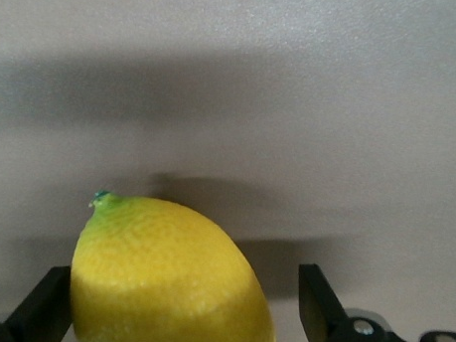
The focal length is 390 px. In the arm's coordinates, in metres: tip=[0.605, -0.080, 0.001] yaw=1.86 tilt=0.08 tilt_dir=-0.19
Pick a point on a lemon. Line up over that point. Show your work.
Lemon: pixel (165, 283)
Spot straight below the gripper: (186, 270)
Error right in the image: about -0.002 m
Error up in the image: about 0.020 m (measured in the arm's xy plane; from this camera angle, the point appears below the landing spot)
Image right, in the arm's axes = (cos(yaw), sin(yaw)) = (cos(1.86), sin(1.86)) = (-0.285, 0.958)
Image up, in the arm's axes = (-sin(yaw), cos(yaw)) = (-0.958, -0.285)
Move = error right * image right + error up * image up = -0.002 * (-0.285, 0.958) + 0.020 * (-0.958, -0.285) = (-0.019, -0.008) m
Goal = tip + move = (0.605, -0.080) + (-0.019, -0.008) = (0.586, -0.088) m
Length of the move = sqrt((-0.019)^2 + (-0.008)^2) = 0.021 m
Lined up to begin with (within 0.02 m)? 0.021 >= 0.02, so no
